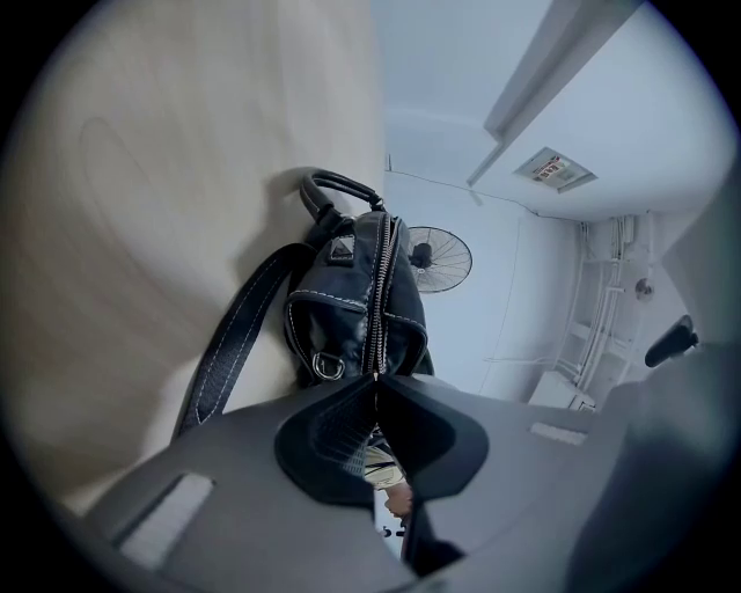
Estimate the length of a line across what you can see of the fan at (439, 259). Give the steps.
Real size ≈ 47.8 cm
Endpoints: (439, 229), (439, 291)
Apparent size = 291 - 229 = 62 px
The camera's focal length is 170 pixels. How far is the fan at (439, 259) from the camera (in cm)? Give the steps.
Distance = focal length · real size / apparent size = 170 · 47.8 / 62 = 131.1 cm
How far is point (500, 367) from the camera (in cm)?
167.4
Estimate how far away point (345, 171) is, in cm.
25.6
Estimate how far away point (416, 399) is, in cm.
7.3
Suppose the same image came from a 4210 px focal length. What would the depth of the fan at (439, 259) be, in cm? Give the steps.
Distance = focal length · real size / apparent size = 4210 · 47.8 / 62 = 3245.8 cm
